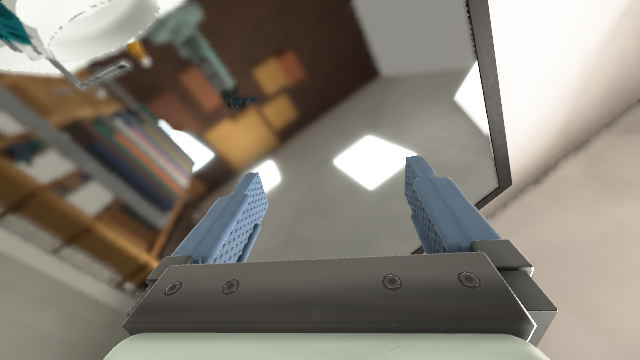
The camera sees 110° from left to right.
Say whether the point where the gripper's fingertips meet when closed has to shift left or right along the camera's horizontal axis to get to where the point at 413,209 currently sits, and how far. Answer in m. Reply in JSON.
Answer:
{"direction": "right", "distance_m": 0.046}

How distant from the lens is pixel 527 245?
1.112 metres

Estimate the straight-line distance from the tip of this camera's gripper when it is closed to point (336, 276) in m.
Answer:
0.096

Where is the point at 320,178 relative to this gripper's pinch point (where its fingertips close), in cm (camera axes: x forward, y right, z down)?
(69.1, -0.6, -0.7)

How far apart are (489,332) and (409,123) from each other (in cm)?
92.8

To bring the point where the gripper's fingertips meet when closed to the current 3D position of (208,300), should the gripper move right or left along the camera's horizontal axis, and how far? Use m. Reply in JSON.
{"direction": "left", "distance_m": 0.037}

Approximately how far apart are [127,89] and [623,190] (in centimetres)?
201.2

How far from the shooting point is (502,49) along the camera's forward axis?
0.934 m

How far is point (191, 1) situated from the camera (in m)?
0.556

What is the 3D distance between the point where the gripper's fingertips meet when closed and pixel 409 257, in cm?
9.4

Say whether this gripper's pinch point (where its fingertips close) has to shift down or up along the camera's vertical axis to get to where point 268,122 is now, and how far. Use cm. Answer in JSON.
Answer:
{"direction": "up", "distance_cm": 18.2}

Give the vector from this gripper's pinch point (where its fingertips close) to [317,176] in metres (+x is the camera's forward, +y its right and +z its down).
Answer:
(0.684, -0.017, -0.015)

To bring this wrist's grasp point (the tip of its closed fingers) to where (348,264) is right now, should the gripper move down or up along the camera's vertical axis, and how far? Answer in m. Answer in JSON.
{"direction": "down", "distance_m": 0.022}

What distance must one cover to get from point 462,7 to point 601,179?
117.9cm

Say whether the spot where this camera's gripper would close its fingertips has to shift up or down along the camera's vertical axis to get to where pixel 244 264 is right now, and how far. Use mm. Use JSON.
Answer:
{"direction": "down", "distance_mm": 24}

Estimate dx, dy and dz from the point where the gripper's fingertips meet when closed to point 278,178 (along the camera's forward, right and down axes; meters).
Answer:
(0.638, -0.152, -0.007)

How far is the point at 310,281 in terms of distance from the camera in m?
0.061

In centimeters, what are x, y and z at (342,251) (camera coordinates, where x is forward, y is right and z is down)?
(101.0, 10.0, 31.7)

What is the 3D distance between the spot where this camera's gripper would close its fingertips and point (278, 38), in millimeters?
645

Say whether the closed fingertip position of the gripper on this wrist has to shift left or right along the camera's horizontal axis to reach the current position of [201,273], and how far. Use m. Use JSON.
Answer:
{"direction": "left", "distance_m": 0.043}
